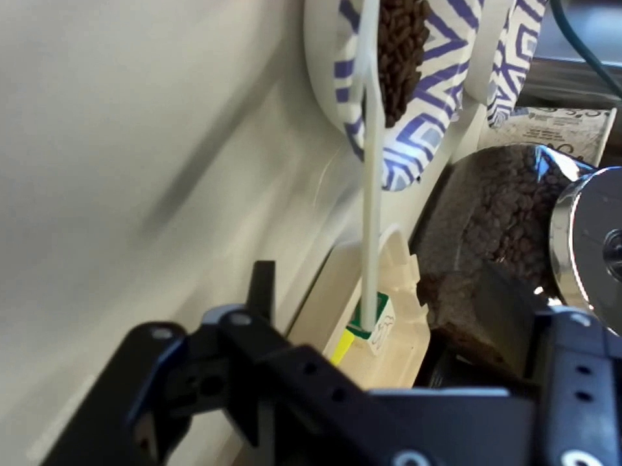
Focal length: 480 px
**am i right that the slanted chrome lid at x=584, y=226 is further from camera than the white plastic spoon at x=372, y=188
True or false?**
true

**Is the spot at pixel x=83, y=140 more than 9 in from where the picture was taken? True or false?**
false

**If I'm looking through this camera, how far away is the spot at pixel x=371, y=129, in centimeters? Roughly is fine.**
Close to 17 cm.

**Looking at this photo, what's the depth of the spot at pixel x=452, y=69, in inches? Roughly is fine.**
Somewhere near 10 in.

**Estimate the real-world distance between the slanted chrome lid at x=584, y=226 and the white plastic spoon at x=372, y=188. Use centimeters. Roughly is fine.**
They're about 23 cm apart.

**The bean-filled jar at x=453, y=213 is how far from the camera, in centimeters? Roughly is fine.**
The depth is 39 cm.

